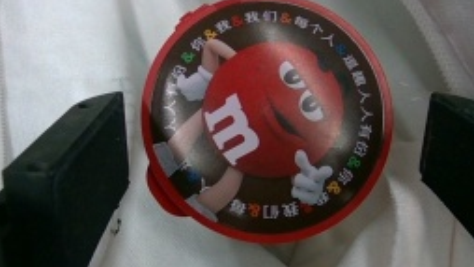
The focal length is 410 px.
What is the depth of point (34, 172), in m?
0.064
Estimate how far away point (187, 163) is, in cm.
9.9
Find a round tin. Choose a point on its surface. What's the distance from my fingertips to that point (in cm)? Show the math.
Where the fingertips would meet: at (270, 113), depth ≈ 11.2 cm
Round tin: at (267, 107), depth ≈ 10.0 cm
Forward = object depth - fingertip depth = 10.0 - 11.2 = -1.2 cm
Right of the fingertips ≈ -0.2 cm
Down from the fingertips ≈ -0.2 cm
Straight-line distance = √(forward² + right² + down²) = √((-1.2)² + (-0.2)² + (-0.2)²) = 1.2 cm
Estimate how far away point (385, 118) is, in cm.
10.3
